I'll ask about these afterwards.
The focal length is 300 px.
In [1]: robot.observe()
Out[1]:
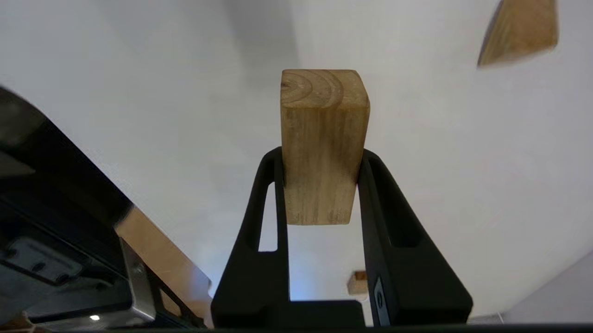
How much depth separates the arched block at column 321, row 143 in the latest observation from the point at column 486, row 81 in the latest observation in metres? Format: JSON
{"value_m": 0.104}

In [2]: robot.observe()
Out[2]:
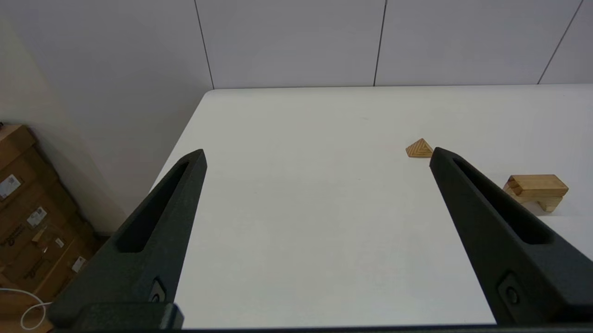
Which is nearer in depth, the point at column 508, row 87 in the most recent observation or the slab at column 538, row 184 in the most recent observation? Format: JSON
{"value": "slab at column 538, row 184 in the most recent observation"}

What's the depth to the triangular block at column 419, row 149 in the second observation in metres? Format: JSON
{"value_m": 0.514}

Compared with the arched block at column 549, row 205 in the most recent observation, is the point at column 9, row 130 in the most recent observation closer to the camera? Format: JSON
{"value": false}

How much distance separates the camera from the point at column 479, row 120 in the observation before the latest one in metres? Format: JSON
{"value_m": 0.231}

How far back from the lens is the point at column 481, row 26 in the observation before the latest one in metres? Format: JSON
{"value_m": 0.175}

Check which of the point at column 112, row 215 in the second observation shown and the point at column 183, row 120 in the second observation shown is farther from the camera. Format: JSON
{"value": "point at column 112, row 215 in the second observation shown"}

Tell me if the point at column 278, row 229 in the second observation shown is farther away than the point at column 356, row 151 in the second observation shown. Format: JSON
{"value": false}

